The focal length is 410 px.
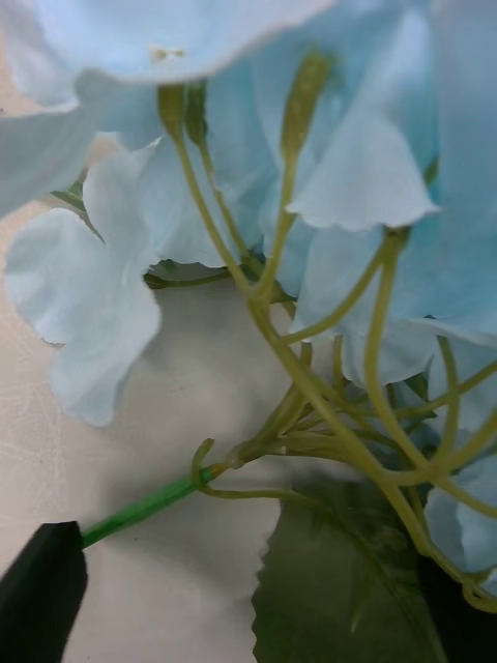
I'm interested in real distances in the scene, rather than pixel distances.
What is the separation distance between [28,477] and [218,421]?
2.20 inches

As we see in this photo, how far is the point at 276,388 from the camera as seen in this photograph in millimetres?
109

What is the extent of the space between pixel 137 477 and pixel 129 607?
4.0cm

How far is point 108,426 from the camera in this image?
111 millimetres

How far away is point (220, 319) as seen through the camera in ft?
0.35

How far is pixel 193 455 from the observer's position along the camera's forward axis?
4.38 inches

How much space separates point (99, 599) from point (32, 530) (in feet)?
0.09

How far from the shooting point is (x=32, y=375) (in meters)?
0.11

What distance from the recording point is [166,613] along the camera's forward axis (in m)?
0.12

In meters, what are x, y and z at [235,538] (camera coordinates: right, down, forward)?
(-0.002, 0.058, 0.114)

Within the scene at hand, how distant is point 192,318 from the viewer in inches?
4.22

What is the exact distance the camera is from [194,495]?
0.369 ft

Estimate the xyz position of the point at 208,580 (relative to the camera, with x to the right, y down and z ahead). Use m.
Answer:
(-0.010, 0.071, 0.115)

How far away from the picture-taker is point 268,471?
0.365 ft

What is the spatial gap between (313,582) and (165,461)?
5.4cm

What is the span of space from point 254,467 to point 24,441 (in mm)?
64

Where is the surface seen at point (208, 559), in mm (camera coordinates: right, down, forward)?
(-10, 64, 115)

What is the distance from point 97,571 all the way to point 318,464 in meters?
0.07
